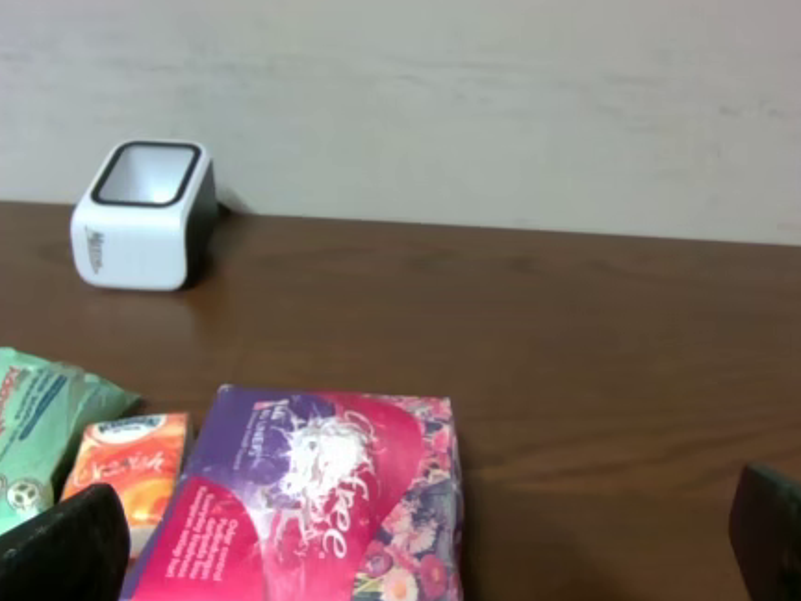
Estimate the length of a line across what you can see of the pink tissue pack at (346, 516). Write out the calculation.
True span: about 11.2 cm
Opposite edges: (165, 516), (460, 516)
Span in pixels = 460 - 165 = 295 px
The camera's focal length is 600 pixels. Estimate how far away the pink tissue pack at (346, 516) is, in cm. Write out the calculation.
Distance from the camera = focal length * true span / span in pixels = 600 * 11.2 / 295 = 22.8 cm
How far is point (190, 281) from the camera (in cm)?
48.5
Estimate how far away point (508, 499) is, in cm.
31.4
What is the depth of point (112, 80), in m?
0.530
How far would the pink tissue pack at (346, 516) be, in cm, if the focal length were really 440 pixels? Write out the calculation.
Distance from the camera = focal length * true span / span in pixels = 440 * 11.2 / 295 = 16.7 cm
